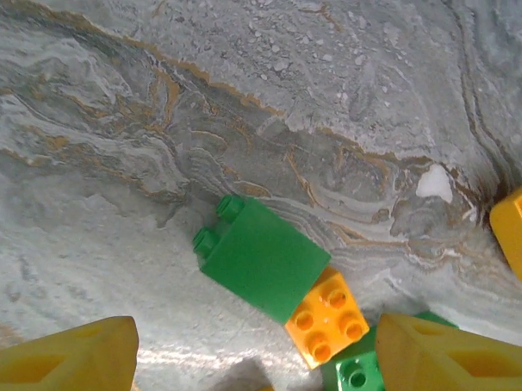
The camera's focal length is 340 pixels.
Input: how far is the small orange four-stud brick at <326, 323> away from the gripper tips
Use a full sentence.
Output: The small orange four-stud brick at <326, 323> is located 0.06 m from the end effector's fingertips.
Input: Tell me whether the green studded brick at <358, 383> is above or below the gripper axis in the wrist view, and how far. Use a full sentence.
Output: To bring the jaws onto the green studded brick at <358, 383> vertically in the wrist view, the gripper should travel 0.06 m down.
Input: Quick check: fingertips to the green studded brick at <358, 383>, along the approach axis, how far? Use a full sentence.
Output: Along the gripper's pointing direction, the green studded brick at <358, 383> lies ahead of the fingertips by 0.03 m.
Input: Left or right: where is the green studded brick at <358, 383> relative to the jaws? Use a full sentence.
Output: Measured against the claw, the green studded brick at <358, 383> lies right.
